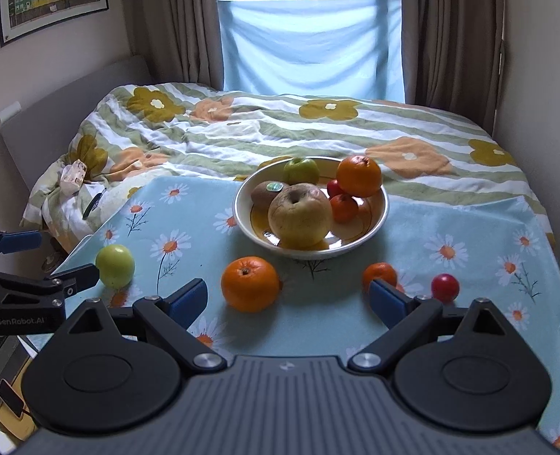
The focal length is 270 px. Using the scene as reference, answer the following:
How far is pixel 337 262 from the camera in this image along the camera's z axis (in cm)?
30.4

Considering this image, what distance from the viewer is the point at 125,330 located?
0.261 feet

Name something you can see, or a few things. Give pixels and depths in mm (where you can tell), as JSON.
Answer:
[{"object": "red cherry tomato", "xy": [444, 286], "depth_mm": 236}, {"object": "green apple", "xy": [115, 265], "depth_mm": 277}, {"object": "small tangerine", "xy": [378, 275]}, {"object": "cream bowl", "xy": [380, 220], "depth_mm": 298}, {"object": "flowered duvet", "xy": [318, 132], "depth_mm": 951}, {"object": "large yellow apple", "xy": [299, 215], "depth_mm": 276}]

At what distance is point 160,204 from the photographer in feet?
1.385

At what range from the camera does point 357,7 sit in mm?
1077

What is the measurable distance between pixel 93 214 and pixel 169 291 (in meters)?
0.657

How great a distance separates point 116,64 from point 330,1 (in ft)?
4.234

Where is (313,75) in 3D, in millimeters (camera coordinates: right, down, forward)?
(194, -901, 1425)

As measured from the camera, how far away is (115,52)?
3.948ft

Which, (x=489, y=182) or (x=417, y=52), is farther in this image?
(x=417, y=52)

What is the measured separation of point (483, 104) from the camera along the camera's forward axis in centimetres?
102.9

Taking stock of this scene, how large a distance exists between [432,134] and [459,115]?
0.526 metres

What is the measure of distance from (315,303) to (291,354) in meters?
0.061

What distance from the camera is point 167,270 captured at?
1.041 ft

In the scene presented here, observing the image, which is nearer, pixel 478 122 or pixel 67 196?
pixel 67 196

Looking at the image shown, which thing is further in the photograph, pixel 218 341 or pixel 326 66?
pixel 326 66

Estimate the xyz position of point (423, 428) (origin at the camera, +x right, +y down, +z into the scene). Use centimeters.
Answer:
(2.6, 3.8, 3.4)

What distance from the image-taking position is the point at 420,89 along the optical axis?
1205mm
